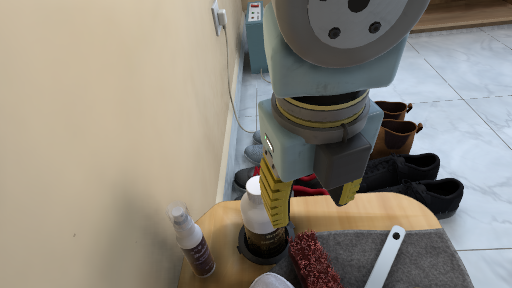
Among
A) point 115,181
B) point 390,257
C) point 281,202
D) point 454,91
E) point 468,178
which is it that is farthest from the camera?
point 454,91

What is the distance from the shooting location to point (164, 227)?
15.57 inches

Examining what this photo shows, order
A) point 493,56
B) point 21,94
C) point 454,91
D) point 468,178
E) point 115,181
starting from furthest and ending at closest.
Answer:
point 493,56, point 454,91, point 468,178, point 115,181, point 21,94

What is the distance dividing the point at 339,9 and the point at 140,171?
11.55 inches

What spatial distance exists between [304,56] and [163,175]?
32.2 cm

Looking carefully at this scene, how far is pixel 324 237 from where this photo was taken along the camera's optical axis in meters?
0.44

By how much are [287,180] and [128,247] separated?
0.650 ft

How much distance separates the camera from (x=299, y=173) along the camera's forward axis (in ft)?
0.70

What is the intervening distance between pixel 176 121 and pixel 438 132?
35.74 inches

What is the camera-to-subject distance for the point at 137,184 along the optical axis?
1.081 feet

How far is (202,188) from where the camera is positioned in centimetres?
60.0

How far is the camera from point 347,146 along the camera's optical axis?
0.607ft

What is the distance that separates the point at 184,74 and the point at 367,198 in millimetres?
398

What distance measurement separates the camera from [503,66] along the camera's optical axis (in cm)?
123.3

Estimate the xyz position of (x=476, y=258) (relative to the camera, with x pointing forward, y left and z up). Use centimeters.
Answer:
(65.5, -50.8, -26.4)

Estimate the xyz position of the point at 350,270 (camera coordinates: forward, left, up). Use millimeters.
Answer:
(400, -133, -178)

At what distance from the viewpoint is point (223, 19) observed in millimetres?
865

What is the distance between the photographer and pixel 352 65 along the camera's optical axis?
14.1 cm

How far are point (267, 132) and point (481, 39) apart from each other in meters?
1.74

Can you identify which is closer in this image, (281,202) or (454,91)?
(281,202)

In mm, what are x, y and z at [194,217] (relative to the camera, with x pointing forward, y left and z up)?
(532, 115, -137)

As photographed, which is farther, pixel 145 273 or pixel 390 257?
pixel 390 257

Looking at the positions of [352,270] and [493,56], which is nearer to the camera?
[352,270]
